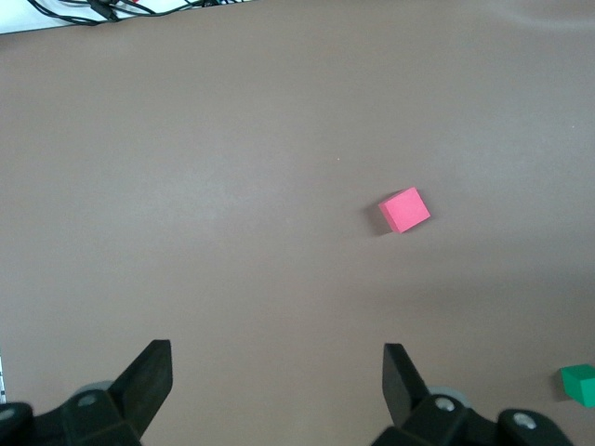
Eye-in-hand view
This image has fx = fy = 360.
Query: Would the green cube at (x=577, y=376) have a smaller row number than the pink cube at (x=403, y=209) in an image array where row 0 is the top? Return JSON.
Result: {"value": "no"}
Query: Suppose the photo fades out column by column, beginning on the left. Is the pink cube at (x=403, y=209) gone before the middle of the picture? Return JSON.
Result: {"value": "no"}
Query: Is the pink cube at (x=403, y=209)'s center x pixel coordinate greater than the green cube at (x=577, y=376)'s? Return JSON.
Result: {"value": "no"}
